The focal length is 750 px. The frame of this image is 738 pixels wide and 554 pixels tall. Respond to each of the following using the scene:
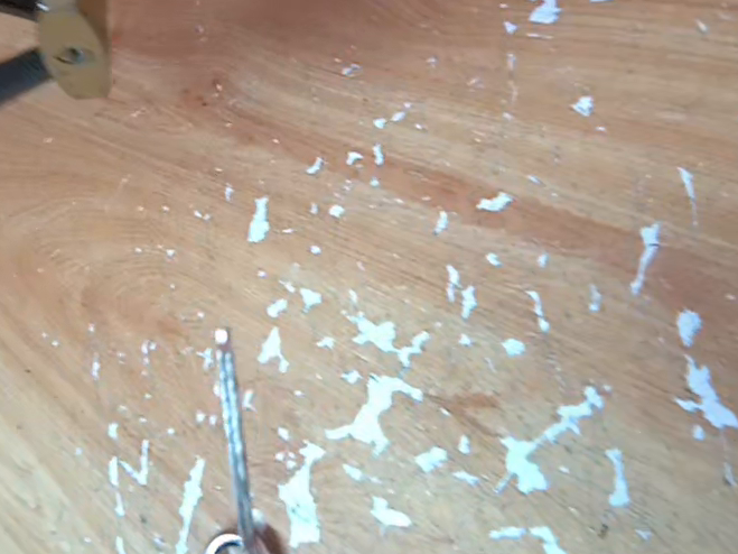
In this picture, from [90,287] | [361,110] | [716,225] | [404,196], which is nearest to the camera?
[716,225]

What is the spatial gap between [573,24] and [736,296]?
0.110 meters

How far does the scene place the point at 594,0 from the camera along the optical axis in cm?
28.9

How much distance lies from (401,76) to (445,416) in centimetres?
13.3

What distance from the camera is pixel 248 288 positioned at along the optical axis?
315 mm

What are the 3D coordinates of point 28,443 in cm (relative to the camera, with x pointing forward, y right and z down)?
(34.0, -15.9, 7.1)

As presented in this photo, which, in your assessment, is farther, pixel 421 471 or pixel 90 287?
pixel 90 287

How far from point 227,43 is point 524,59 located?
0.505ft

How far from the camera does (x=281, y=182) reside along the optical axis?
0.325 metres

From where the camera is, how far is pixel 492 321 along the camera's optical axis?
0.880ft

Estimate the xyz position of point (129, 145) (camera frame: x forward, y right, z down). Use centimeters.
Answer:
(37.5, -12.7, -6.5)

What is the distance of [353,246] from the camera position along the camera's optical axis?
0.985 feet

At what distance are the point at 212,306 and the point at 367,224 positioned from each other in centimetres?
7.6

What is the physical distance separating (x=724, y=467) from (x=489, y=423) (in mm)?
65

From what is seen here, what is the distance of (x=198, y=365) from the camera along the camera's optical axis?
0.313m

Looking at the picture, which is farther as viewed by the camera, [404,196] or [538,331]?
[404,196]

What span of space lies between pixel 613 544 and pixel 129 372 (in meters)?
0.201

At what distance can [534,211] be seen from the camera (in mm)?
273

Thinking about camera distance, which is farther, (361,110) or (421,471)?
(361,110)

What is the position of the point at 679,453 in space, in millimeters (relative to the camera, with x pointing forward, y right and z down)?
(234, 85, 45)

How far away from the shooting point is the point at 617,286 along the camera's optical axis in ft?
0.837

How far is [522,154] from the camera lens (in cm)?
28.2

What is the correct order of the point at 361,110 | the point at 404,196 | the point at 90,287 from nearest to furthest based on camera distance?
1. the point at 404,196
2. the point at 361,110
3. the point at 90,287
